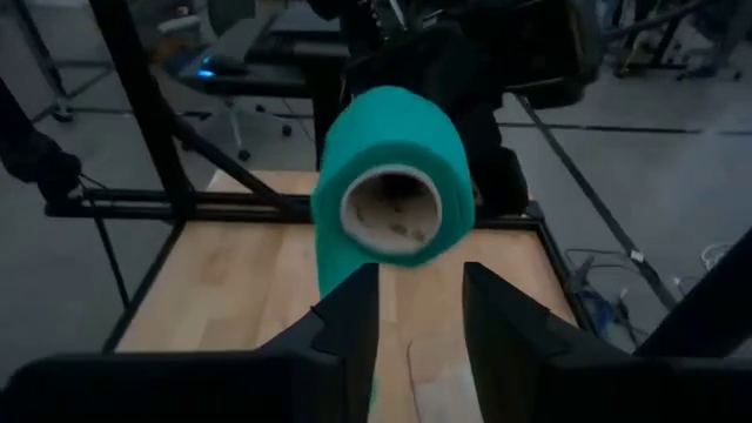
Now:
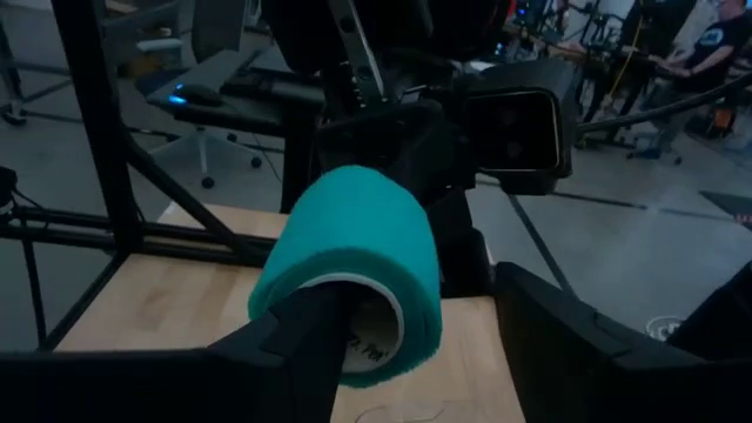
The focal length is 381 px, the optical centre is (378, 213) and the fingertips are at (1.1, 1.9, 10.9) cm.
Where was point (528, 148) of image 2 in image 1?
[549, 57]
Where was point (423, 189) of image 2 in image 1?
[450, 107]
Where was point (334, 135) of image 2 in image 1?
[363, 70]
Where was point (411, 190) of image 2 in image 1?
[437, 103]
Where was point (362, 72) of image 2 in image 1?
[381, 6]
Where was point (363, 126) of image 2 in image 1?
[389, 56]
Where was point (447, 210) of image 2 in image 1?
[474, 126]
